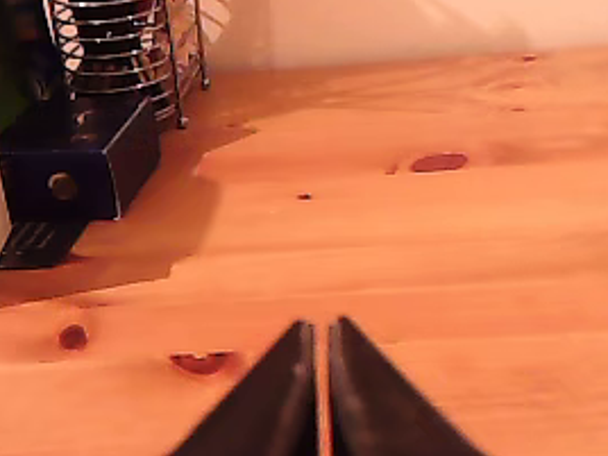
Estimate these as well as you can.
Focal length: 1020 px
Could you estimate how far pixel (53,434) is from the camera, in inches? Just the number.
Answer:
18.5
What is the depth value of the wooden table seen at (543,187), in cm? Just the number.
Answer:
62.1
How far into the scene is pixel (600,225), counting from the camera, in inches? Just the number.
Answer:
22.3
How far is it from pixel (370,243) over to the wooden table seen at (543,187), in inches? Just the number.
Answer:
4.5
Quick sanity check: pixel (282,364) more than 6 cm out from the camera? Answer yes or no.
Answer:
yes
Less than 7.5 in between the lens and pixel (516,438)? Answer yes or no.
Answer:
no
